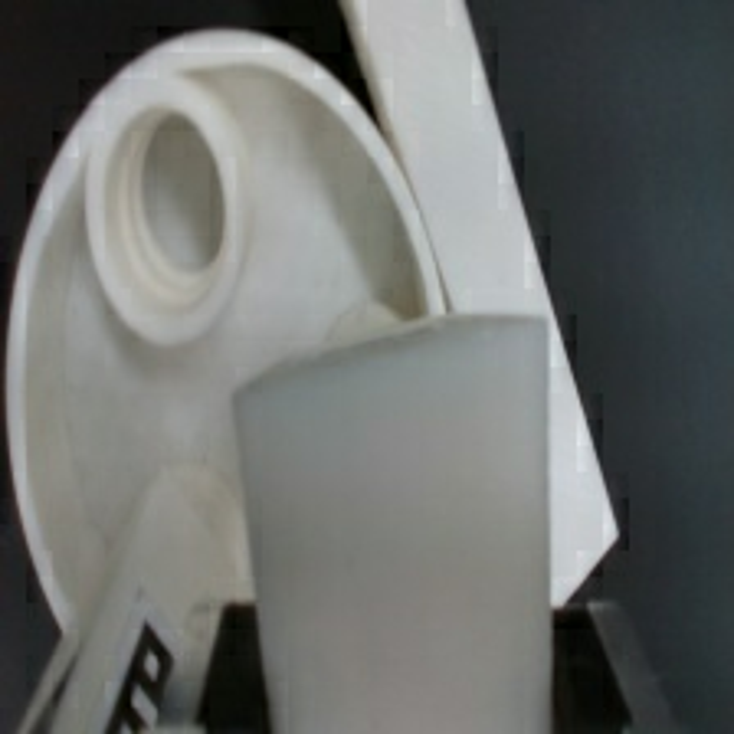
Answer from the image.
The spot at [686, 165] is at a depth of 15 centimeters.
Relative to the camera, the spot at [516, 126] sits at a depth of 15 centimeters.
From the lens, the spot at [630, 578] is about 17 centimeters away.
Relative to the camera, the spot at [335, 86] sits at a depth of 11 centimeters.
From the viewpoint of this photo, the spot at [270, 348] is 14 centimeters away.
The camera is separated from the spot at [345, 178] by 13 centimeters.
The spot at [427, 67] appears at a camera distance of 11 centimeters.
